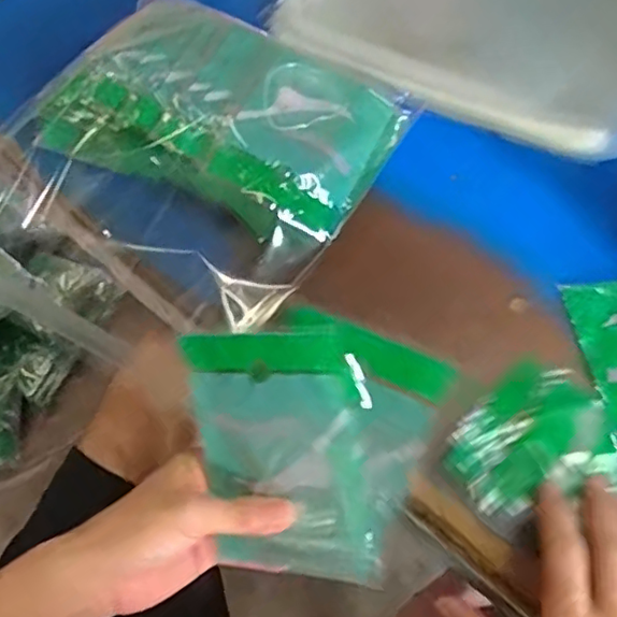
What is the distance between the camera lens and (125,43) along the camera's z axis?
507 millimetres

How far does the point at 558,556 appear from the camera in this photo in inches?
13.46

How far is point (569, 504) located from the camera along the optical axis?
1.204ft

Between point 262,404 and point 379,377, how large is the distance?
72 mm

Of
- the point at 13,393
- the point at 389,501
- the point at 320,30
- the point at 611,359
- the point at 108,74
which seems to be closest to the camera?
the point at 389,501

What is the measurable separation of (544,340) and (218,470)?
0.242m

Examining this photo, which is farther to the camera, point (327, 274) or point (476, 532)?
point (327, 274)

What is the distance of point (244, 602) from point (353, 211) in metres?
0.817

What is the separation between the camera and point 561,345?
443mm

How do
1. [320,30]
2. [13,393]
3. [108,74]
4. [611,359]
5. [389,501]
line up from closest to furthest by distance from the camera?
[389,501]
[611,359]
[108,74]
[320,30]
[13,393]

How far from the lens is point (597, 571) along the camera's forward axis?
34.0 cm

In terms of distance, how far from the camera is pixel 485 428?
41.3 centimetres

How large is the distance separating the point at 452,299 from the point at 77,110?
315 millimetres

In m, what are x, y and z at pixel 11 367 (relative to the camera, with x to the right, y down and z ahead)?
(-0.556, 0.110, 1.187)

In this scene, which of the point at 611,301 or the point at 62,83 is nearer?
the point at 611,301

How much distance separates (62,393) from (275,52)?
0.916 metres

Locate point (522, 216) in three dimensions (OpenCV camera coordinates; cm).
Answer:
(17.2, -7.4, 50.9)

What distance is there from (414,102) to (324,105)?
0.090 m

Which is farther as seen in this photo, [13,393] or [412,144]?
[13,393]

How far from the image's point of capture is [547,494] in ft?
1.221

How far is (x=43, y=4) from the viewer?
0.673 m

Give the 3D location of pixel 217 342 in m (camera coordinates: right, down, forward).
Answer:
(-0.054, 0.020, 0.376)

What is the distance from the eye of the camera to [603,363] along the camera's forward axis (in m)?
0.432
